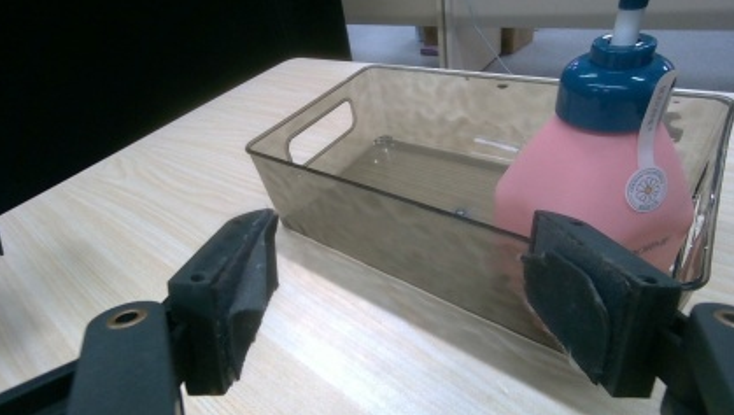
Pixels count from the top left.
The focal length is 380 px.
The surface at (435,251) is at a depth of 20 cm.
The image puts the surface at (295,312) at a depth of 25 cm.
Depth comparison of the surface at (614,175) and the surface at (310,203): the farther is the surface at (310,203).
